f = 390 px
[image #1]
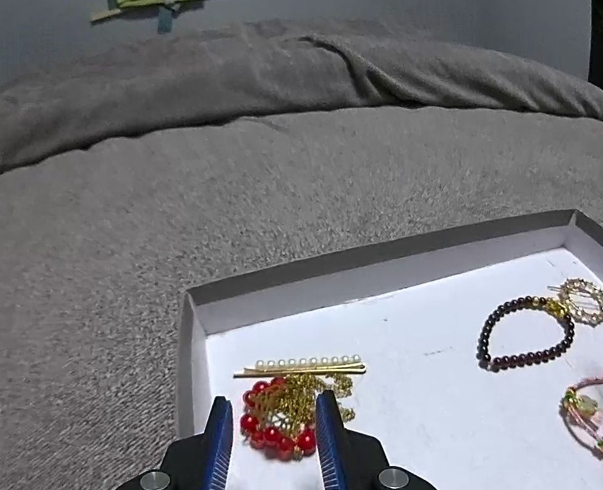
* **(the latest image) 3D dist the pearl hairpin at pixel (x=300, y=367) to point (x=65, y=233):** 29.1cm
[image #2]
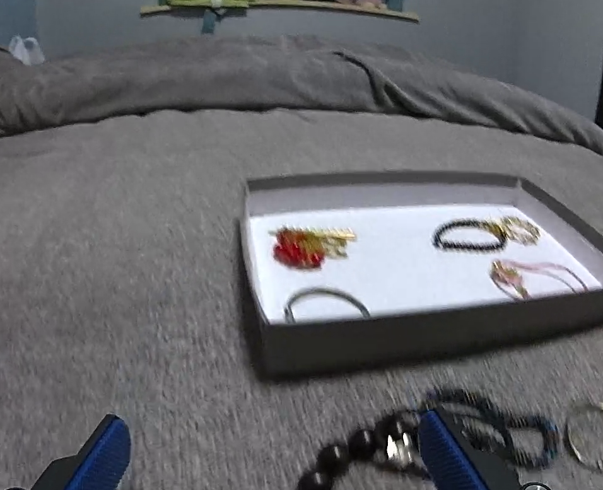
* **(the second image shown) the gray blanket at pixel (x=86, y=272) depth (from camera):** 25.6cm
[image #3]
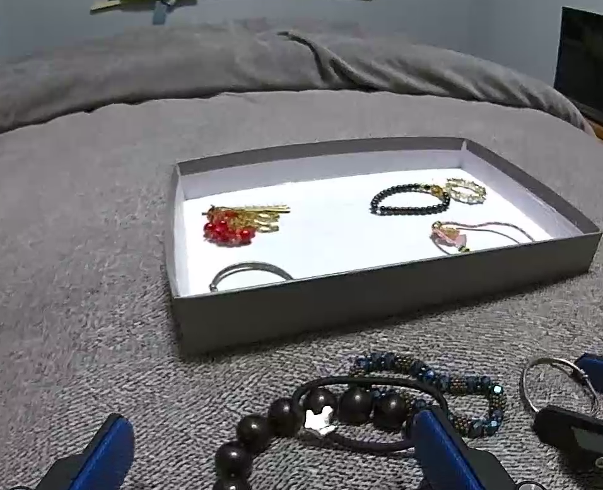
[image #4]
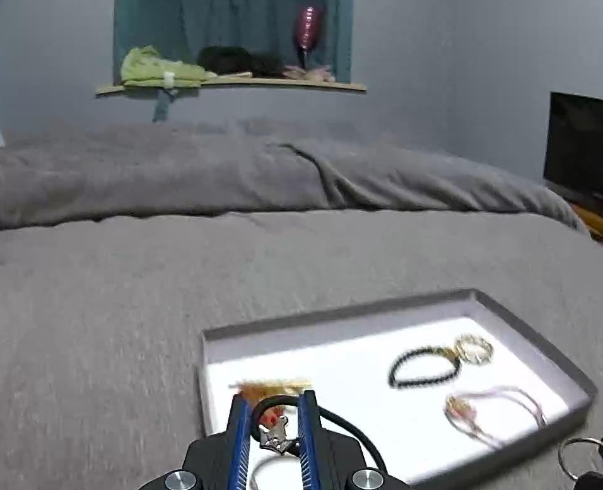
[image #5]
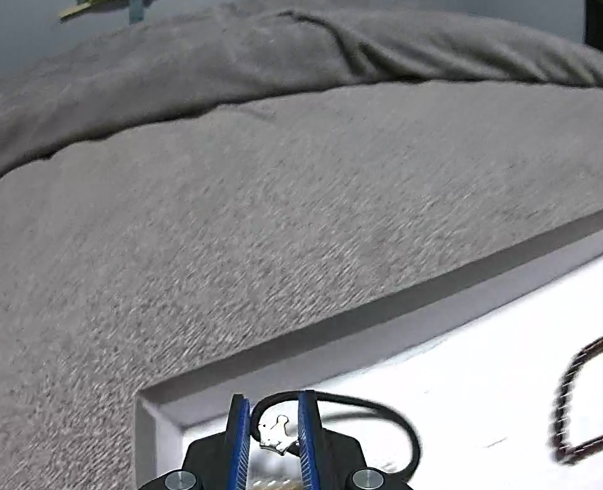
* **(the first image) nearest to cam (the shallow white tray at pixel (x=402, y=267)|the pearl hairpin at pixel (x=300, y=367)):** the pearl hairpin
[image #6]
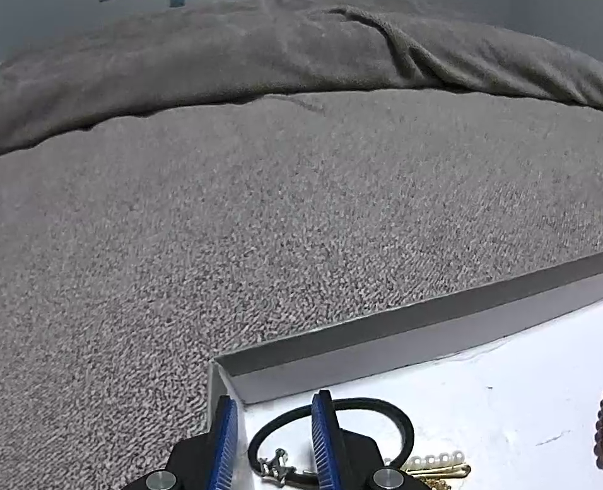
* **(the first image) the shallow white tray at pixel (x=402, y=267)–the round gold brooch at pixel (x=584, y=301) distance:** 13.2cm
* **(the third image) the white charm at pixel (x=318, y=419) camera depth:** 13.8cm
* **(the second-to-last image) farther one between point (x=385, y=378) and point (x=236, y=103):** point (x=236, y=103)
